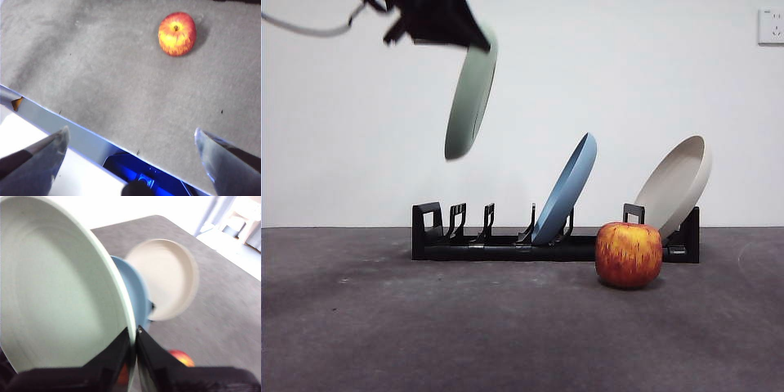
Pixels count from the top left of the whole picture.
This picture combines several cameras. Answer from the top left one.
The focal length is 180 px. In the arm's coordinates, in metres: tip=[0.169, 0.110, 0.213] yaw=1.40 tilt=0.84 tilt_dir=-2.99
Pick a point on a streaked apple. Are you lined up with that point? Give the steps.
Streaked apple: pixel (177, 33)
Going straight down, the gripper lands at: (173, 160)
Error right in the picture ≈ 0.031 m
Error up in the picture ≈ 0.200 m
Picture right, in the arm's axes = (cos(yaw), sin(yaw)) = (cos(1.40), sin(1.40)) = (0.170, 0.985)
Picture up, in the arm's axes = (-sin(yaw), cos(yaw)) = (-0.985, 0.170)
Move = error right × picture right + error up × picture up = 0.031 × (0.170, 0.985) + 0.200 × (-0.985, 0.170) = (-0.192, 0.065) m
Target = tip + move = (0.169, 0.110) + (-0.192, 0.065) = (-0.023, 0.175) m
Distance to move = √((-0.192)² + 0.065²) = 0.203 m
Lined up (within 0.02 m)? 0.203 ≥ 0.02, so no
